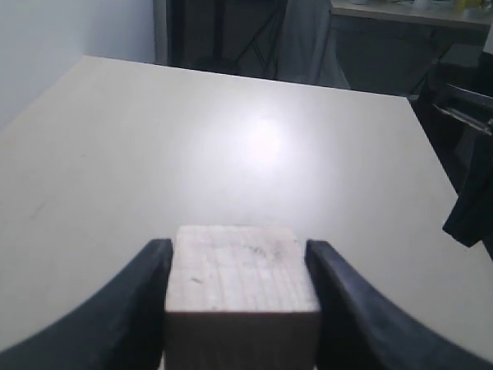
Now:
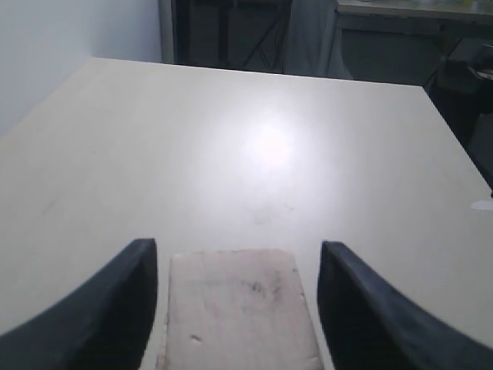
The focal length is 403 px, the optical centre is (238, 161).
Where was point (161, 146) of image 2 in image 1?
[153, 152]
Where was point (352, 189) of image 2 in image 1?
[334, 200]
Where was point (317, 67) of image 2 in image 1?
[311, 64]
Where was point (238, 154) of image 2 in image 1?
[227, 162]
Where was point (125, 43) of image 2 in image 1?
[120, 41]
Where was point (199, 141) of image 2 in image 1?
[190, 147]
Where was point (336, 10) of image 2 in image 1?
[330, 12]
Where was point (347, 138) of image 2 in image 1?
[332, 149]
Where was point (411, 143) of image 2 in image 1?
[393, 155]
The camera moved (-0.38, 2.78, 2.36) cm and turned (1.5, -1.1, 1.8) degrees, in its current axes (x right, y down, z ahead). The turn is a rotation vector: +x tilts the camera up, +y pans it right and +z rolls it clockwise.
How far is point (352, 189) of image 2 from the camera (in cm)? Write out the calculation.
In image 1: (334, 200)
Lens distortion: small
Without the rotation = (334, 200) rotated by (-1.5, 1.1, -1.8) degrees = (344, 208)
Shift in y = 208 - 189 = 19 px
Pixels from centre = 208 - 161 = 47 px
Depth = (focal length · move down - pixels from centre · move ahead) / shift = (403 · 2.78 - 47 · 2.36) / 19 = (1120.34 - 110.92) / 19 = 1009.42 / 19 = 53.1 cm
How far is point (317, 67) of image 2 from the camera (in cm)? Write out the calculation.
In image 1: (311, 64)
Lens distortion: small
Without the rotation = (311, 64) rotated by (-1.5, 1.1, -1.8) degrees = (316, 72)
Shift in y = 72 - 67 = 5 px, too small to triangulate
Depth ≈ 199.7 cm
